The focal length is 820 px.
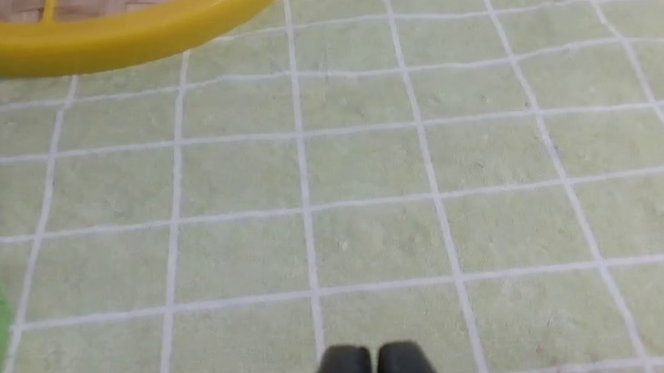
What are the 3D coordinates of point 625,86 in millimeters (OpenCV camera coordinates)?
(123, -42, 348)

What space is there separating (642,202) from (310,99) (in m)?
0.140

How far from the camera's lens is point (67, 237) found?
11.80 inches

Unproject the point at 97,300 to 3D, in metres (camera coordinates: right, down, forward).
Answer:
(-0.078, 0.038, 0.278)

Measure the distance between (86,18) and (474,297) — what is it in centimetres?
22.0

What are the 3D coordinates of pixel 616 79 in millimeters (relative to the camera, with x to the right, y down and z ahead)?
(121, -46, 352)

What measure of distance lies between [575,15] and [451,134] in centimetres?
10.6

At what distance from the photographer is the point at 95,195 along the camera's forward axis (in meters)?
0.316

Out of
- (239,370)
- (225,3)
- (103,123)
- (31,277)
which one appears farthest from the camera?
(225,3)

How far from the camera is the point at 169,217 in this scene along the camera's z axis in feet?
1.002

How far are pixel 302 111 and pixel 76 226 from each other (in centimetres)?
10.3

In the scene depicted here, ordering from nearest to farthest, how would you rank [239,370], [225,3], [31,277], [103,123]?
[239,370]
[31,277]
[103,123]
[225,3]

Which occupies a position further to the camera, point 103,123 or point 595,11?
point 595,11

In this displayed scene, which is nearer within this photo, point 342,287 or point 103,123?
point 342,287

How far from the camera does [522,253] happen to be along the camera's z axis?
283 millimetres

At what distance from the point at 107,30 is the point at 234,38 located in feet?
0.190

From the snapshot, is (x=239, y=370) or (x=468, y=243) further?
(x=468, y=243)

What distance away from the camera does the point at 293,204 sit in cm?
30.7

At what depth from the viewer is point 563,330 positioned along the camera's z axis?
0.849ft

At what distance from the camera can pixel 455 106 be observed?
0.344m

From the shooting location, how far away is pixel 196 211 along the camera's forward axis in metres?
0.307

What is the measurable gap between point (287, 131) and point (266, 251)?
0.066 metres

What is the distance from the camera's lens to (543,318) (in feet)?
0.860
